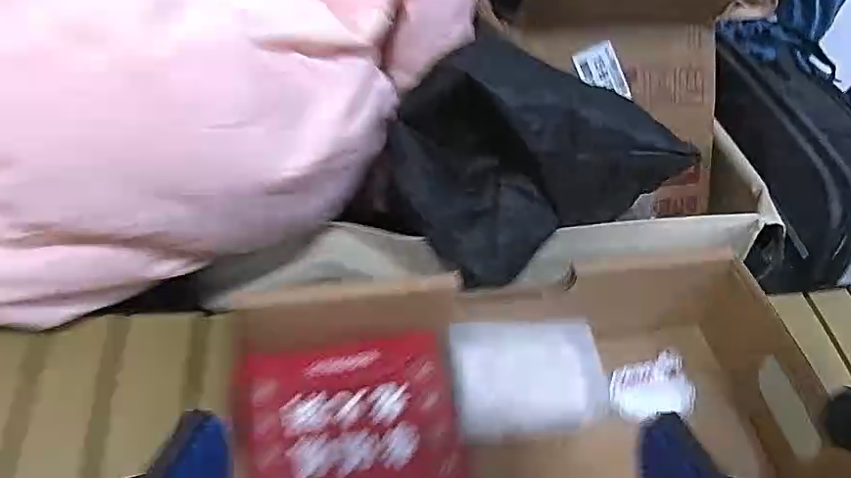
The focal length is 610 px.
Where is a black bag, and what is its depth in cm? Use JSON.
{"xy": [515, 153], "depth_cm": 37.7}
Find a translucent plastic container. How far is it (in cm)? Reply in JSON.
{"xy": [520, 378], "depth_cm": 30.5}
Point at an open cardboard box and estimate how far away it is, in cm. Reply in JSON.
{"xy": [765, 319], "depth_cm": 32.0}
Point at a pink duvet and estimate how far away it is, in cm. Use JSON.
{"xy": [94, 74], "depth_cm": 25.4}
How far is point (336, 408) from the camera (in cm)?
28.9
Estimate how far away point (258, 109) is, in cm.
29.7
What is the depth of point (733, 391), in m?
0.348
